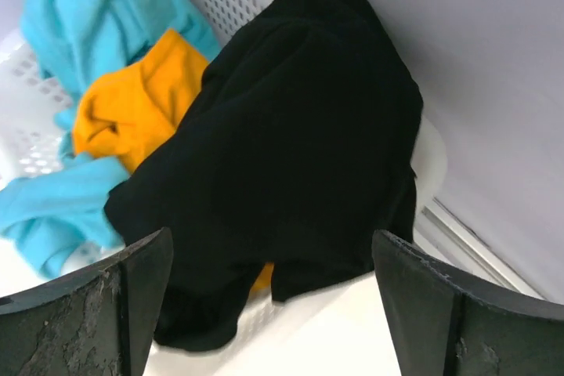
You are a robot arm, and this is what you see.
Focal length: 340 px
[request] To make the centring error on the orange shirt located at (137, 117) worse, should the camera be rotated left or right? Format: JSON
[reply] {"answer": "right"}
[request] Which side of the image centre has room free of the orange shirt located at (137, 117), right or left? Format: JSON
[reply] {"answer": "right"}
